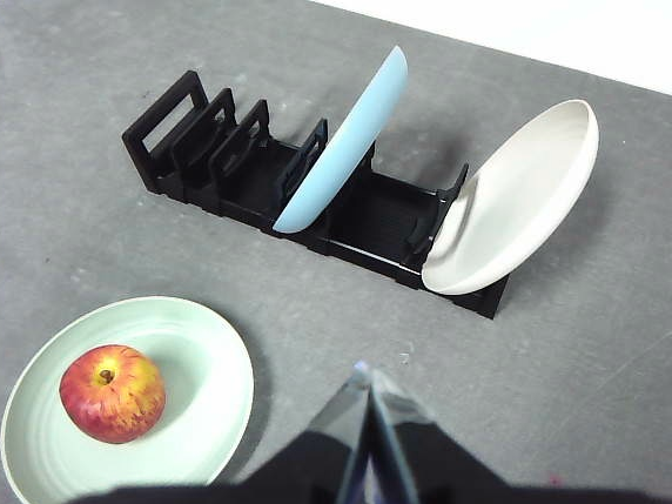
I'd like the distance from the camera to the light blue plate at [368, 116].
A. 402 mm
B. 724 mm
A.
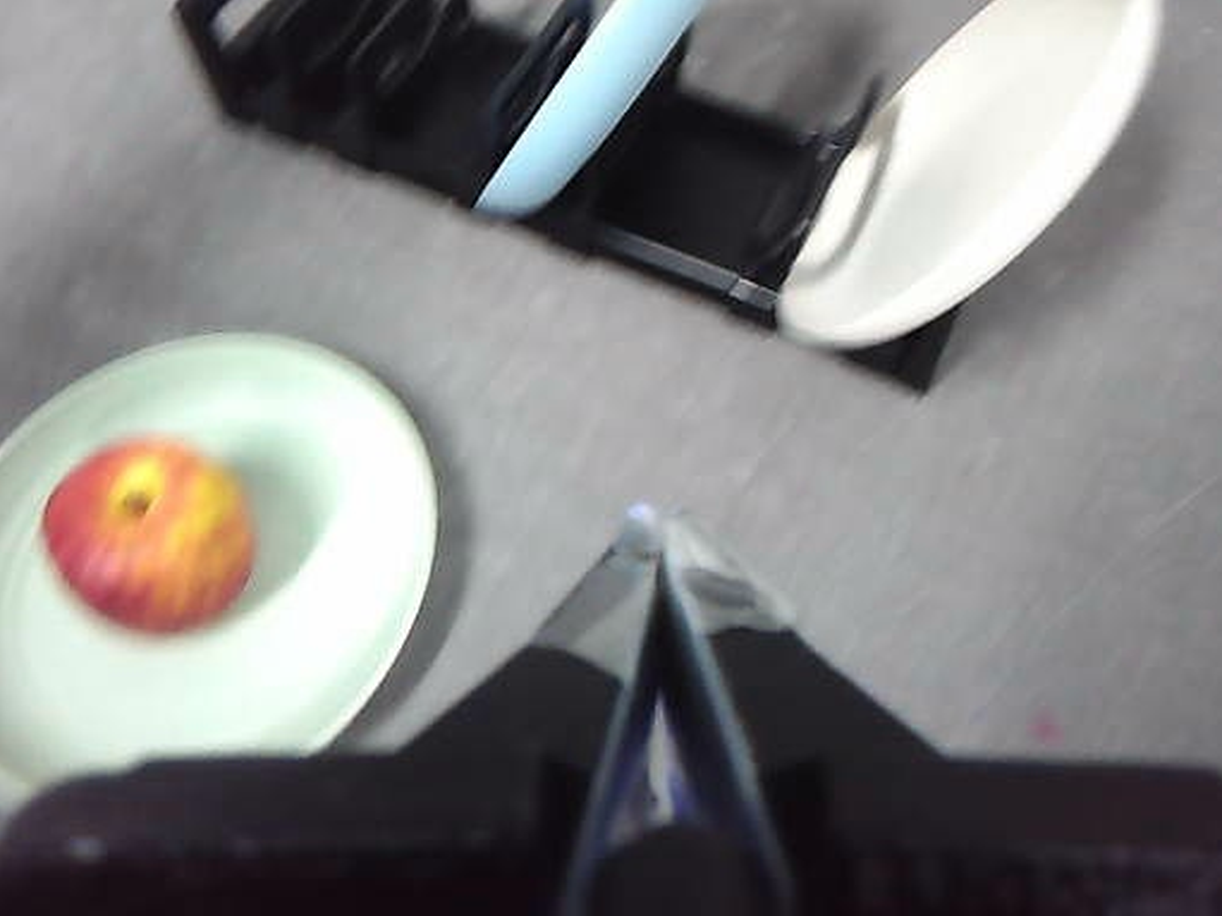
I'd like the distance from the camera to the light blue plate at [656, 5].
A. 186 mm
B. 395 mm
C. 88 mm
B.
